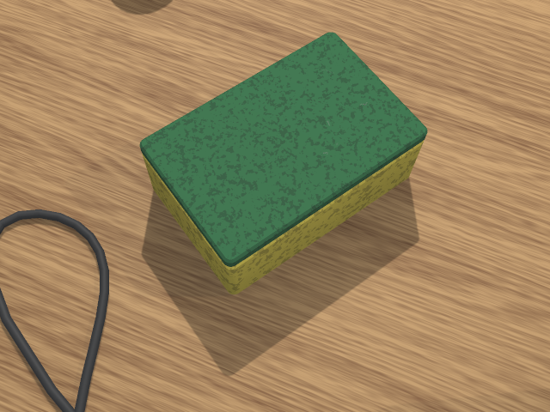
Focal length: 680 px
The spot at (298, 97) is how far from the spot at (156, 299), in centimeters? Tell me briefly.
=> My estimate is 10.5 centimeters.
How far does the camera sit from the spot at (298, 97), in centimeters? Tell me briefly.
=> Depth: 28.6 centimeters.
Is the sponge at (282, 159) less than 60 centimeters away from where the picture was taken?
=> yes
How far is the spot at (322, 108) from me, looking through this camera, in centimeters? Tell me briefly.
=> About 28.4 centimeters from the camera.
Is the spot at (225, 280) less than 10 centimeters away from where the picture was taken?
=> no
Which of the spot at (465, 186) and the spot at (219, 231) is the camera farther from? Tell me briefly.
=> It would be the spot at (465, 186).
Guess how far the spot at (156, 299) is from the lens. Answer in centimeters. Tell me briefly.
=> Somewhere near 28.9 centimeters.
